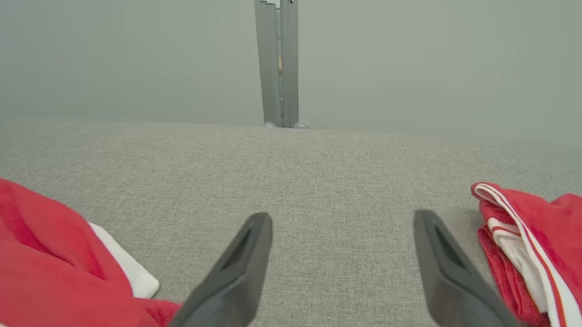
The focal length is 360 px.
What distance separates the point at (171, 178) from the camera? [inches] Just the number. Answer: 13.0
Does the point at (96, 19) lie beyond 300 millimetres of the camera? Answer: Yes
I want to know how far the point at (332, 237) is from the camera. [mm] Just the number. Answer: 255
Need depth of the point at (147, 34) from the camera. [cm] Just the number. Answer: 70.4
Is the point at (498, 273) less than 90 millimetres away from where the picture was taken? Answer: No
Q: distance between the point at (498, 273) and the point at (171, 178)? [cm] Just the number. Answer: 27.4
